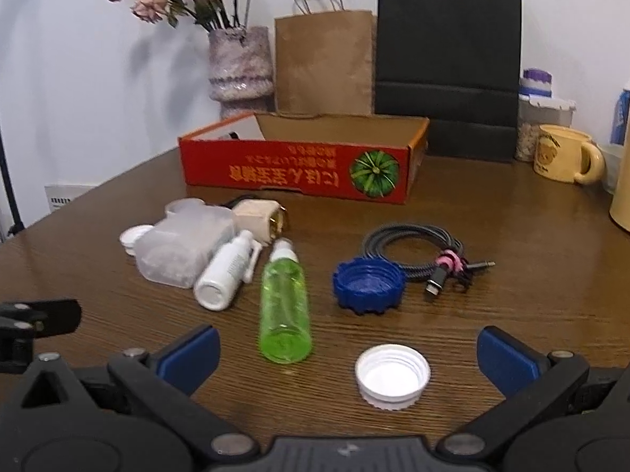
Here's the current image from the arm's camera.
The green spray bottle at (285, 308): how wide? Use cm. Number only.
3.3
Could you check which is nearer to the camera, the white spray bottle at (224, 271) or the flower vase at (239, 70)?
white spray bottle
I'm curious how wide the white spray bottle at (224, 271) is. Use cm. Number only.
3.2
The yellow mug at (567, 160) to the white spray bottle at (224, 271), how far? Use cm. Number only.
54.6
